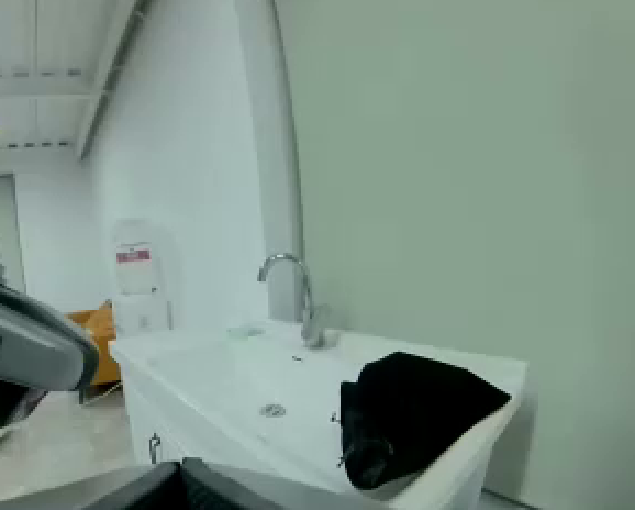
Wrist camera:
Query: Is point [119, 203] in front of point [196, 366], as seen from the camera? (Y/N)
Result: N
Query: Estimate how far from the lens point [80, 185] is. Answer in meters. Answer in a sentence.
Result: The depth at point [80, 185] is 3.50 metres.
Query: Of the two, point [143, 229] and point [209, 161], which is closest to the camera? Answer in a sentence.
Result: Depth-wise, of point [143, 229] and point [209, 161], the nearer is point [209, 161].
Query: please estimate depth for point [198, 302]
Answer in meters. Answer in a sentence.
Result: The z-distance from the camera to point [198, 302] is 1.47 metres.
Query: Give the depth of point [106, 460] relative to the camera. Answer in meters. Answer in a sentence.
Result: The camera's distance to point [106, 460] comes out to 1.22 metres.
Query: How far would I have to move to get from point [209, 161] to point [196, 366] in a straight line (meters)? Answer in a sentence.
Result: A string stretched from point [209, 161] to point [196, 366] would measure 0.83 metres.
